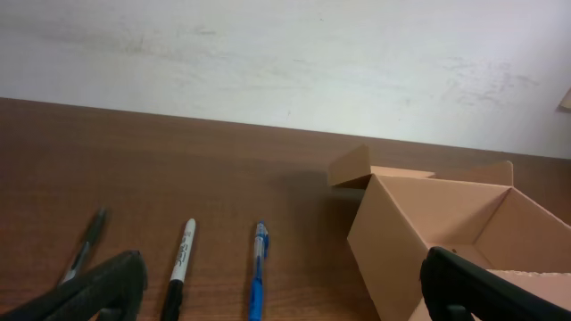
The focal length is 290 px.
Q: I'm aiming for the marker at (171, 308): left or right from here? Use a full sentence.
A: From the hand's current position, the marker at (171, 308) is to the left.
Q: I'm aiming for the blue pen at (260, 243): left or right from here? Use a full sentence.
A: From the hand's current position, the blue pen at (260, 243) is to the left.
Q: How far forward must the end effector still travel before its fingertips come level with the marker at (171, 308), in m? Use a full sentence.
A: To be level with the marker at (171, 308), the gripper must still advance 0.09 meters.
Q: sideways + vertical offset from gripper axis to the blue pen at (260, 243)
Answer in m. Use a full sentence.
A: The in-plane displacement from the gripper axis to the blue pen at (260, 243) amounts to 0.03 meters to the left and 0.16 meters down.
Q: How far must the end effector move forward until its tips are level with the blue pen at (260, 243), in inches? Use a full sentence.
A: The gripper's remaining advance to be level with the blue pen at (260, 243) is 7 inches.
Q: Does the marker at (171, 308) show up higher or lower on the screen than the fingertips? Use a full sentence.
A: In the photo, the marker at (171, 308) appears lower than the fingertips.
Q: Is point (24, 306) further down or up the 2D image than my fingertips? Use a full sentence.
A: In the 2D image, point (24, 306) appears further down.
